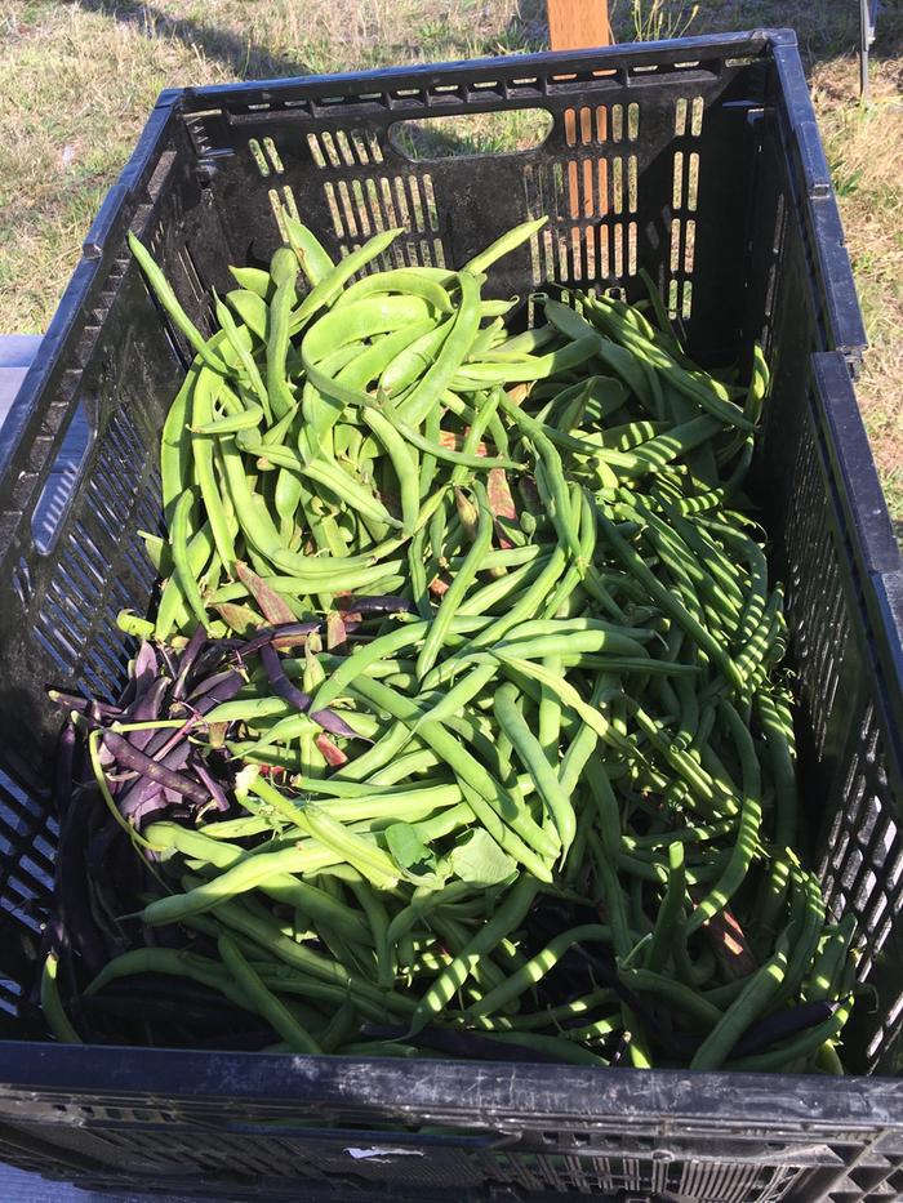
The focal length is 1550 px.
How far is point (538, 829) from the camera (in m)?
0.72
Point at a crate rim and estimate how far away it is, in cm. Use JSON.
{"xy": [490, 67], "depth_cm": 88.7}
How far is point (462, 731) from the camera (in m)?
0.75
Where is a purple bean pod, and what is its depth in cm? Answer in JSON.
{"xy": [782, 1026], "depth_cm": 66.9}
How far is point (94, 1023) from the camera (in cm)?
72.7
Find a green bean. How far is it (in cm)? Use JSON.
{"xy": [743, 829], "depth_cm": 74.8}
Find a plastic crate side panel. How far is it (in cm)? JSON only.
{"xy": [574, 179], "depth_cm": 95.0}
